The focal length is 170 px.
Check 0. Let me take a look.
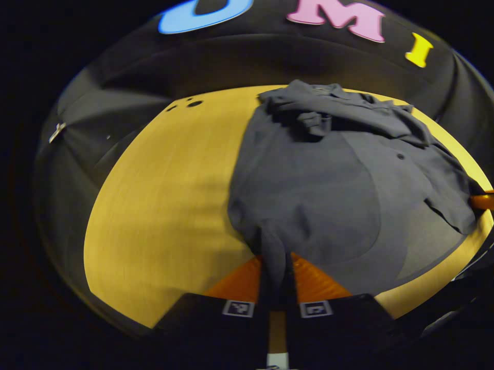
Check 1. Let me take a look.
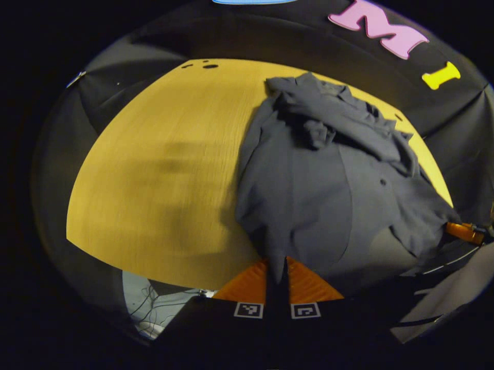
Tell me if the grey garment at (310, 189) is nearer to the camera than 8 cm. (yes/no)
no
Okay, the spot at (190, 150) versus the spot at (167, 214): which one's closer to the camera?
the spot at (167, 214)
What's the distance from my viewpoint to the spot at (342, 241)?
approx. 16.1 cm
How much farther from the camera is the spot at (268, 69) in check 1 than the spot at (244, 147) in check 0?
16.9 cm
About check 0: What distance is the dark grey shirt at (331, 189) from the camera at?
approx. 16.3 cm
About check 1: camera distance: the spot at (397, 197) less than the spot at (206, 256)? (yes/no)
no
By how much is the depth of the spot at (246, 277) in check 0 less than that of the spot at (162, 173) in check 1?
12.4 cm
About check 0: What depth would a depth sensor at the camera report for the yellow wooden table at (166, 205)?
approx. 20.2 cm
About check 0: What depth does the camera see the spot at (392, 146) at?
approx. 19.2 cm
